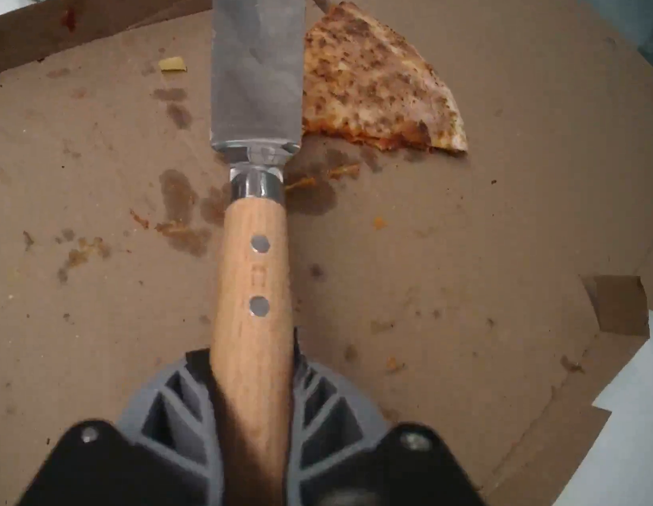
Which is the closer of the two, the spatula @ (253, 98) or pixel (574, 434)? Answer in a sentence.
In the depth comparison of the spatula @ (253, 98) and pixel (574, 434), the closer one is the spatula @ (253, 98).
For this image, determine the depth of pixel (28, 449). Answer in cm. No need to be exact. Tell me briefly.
Pixel (28, 449) has a depth from the camera of 15 centimeters.
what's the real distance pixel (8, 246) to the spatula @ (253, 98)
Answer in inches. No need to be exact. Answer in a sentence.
The distance of pixel (8, 246) from the spatula @ (253, 98) is about 6 inches.
